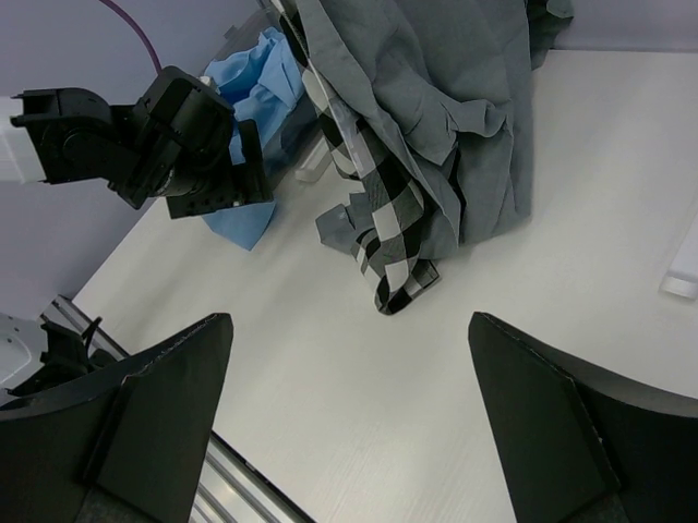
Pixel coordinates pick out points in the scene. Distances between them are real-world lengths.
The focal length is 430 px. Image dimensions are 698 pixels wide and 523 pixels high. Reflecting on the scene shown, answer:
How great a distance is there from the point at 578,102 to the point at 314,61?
0.411 metres

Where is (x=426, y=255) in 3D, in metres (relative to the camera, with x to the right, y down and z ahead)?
(0.085, -0.012, 0.492)

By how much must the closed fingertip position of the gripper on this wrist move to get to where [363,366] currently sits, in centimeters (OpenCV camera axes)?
(1.4, 9.5, 33.9)

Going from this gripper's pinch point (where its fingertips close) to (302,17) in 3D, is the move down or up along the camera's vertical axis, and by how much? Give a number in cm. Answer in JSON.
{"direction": "up", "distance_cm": 19.6}

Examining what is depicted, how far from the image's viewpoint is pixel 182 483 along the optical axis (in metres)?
0.109

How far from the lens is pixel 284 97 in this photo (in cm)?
64.4

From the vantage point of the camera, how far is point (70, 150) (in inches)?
13.88

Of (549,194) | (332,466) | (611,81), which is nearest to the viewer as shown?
(332,466)

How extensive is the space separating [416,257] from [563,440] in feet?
1.228

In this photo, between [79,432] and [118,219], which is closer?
[79,432]

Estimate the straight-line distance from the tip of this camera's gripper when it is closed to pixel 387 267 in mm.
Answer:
301

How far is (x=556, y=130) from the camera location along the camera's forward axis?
1.816 feet

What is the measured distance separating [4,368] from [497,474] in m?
0.514

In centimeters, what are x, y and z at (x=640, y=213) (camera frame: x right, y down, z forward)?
(31.1, -5.8, 45.7)

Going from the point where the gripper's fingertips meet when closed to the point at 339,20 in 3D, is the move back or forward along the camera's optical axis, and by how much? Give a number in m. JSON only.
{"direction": "forward", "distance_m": 0.151}

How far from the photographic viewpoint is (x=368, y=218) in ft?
1.844

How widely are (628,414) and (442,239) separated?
416 millimetres

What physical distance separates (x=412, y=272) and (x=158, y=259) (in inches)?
18.31

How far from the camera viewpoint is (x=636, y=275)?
1.398ft

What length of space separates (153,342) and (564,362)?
0.648 meters

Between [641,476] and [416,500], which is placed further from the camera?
[416,500]

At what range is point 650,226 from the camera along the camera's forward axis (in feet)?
1.461

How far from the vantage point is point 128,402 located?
0.083 metres

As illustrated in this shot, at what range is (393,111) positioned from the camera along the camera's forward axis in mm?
362

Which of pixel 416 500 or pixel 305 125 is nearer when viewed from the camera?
pixel 416 500

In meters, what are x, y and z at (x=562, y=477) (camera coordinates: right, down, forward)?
(0.042, 0.043, 0.085)

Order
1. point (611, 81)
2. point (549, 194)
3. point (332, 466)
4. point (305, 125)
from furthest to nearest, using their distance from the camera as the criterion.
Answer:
point (305, 125) → point (611, 81) → point (549, 194) → point (332, 466)
